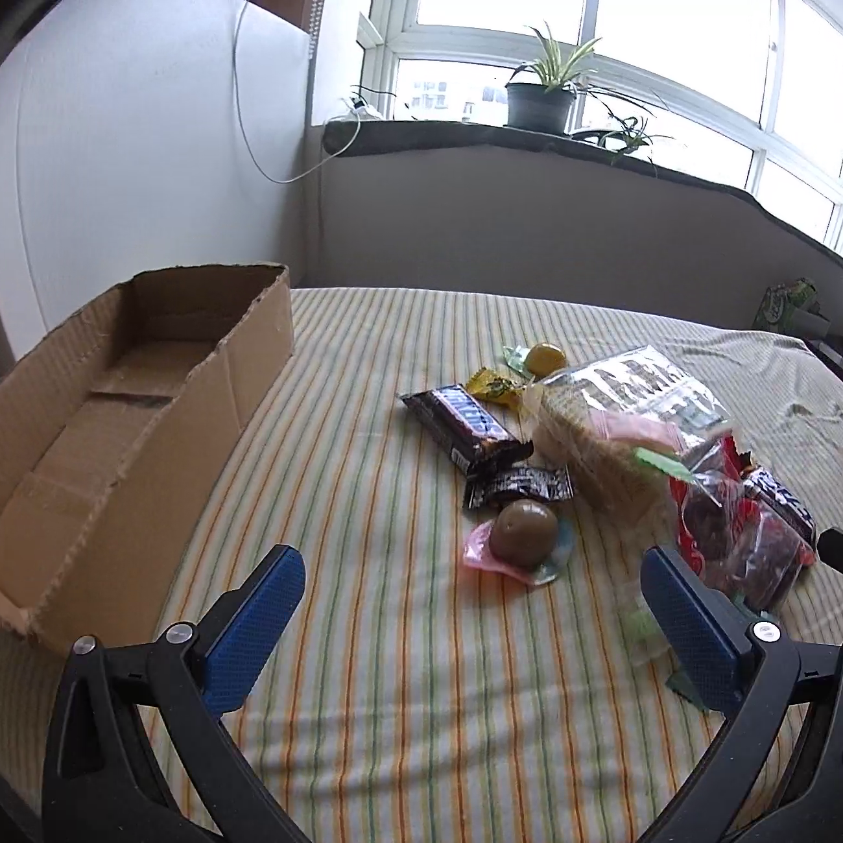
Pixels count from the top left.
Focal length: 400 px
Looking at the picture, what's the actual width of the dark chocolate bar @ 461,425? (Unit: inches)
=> Roughly 1.1 inches
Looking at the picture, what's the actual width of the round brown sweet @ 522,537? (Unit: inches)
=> Roughly 1.0 inches
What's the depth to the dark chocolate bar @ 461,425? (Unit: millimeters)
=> Roughly 194 millimeters
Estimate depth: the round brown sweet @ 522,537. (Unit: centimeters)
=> Roughly 15.2 centimeters
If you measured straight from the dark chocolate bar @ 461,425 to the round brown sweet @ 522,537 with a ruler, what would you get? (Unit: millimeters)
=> Roughly 66 millimeters
